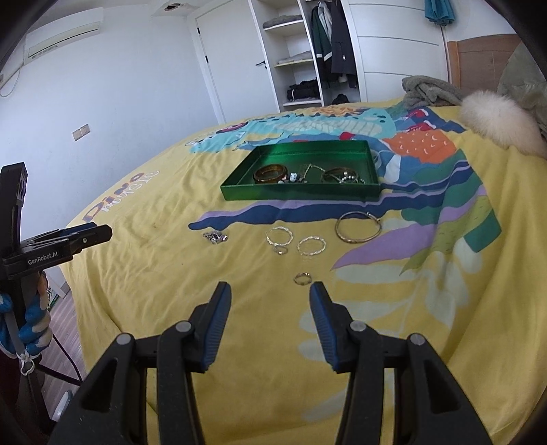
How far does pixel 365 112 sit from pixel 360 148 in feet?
1.764

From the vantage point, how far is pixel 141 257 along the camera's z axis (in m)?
0.358

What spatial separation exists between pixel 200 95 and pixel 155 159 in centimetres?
173.0

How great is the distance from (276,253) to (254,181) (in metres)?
0.221

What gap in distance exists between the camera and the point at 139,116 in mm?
1547

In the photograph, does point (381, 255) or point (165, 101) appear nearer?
point (381, 255)

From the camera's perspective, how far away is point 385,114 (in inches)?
28.62

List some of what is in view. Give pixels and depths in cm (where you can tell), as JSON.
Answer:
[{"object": "amber bangle", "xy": [271, 174]}, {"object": "green tray", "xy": [301, 197], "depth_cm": 36.9}, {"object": "gold bangle", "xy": [358, 227]}, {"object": "small ring", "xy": [303, 278]}]

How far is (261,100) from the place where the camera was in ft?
6.943

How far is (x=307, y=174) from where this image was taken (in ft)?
1.429

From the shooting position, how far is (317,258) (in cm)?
26.4

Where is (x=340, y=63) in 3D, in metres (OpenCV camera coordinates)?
(0.525, -1.251, 1.141)

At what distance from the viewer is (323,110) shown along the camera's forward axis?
0.969 metres

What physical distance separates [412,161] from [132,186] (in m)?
0.949

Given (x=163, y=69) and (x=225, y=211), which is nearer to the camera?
(x=225, y=211)

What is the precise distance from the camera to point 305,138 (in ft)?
1.978

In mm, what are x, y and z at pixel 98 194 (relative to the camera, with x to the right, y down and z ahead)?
(-1514, -320, 1365)
